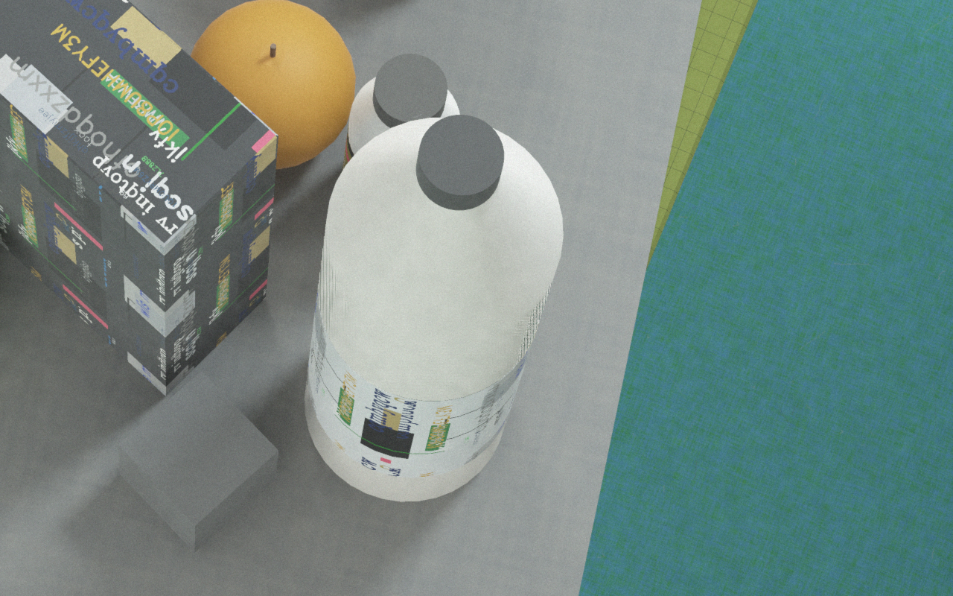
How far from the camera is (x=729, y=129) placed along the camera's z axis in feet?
7.871

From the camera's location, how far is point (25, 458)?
147.2 cm

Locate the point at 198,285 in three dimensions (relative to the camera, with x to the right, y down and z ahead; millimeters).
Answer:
(-112, -5, 1384)

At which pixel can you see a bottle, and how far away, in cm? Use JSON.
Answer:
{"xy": [427, 304], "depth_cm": 124.7}

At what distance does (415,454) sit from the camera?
140.7 centimetres

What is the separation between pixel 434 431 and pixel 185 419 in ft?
0.394

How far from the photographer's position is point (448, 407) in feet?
4.411

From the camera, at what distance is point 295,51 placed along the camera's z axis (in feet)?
4.815

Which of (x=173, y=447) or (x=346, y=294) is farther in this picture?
(x=173, y=447)

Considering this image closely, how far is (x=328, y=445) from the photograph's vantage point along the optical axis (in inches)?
57.29

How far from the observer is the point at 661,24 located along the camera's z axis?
155.8 centimetres

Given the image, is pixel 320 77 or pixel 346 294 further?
pixel 320 77

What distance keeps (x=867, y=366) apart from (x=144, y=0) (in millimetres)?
930

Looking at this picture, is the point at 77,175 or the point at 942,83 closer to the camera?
the point at 77,175

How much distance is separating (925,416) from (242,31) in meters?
0.984

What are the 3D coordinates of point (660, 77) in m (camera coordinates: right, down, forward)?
(0.083, -0.099, 1.550)

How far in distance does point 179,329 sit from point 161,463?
58 mm

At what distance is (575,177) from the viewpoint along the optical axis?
5.027 ft
